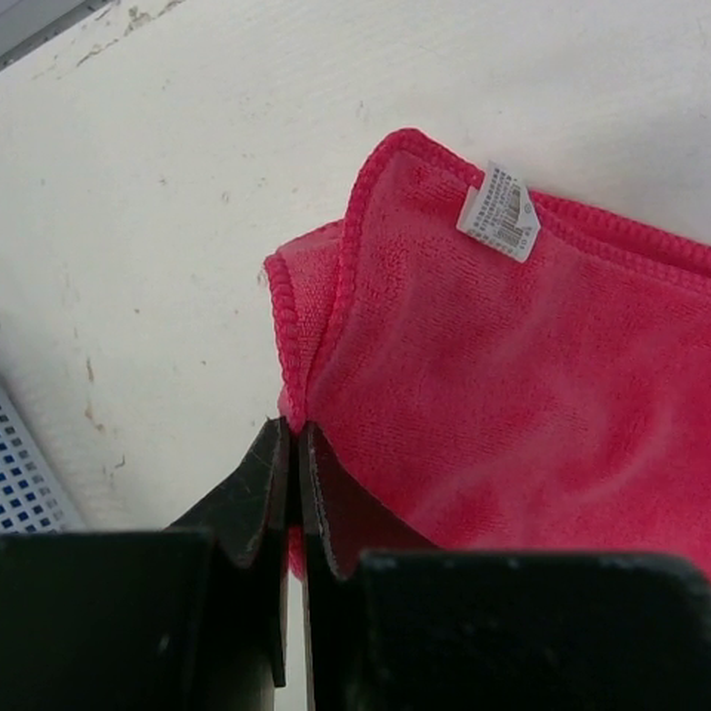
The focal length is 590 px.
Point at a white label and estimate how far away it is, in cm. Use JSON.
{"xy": [498, 215], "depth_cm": 21.4}
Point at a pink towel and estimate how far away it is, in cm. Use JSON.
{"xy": [563, 399], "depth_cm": 23.1}
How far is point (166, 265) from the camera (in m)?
0.33
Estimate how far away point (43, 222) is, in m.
0.38
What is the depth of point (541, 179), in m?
0.22
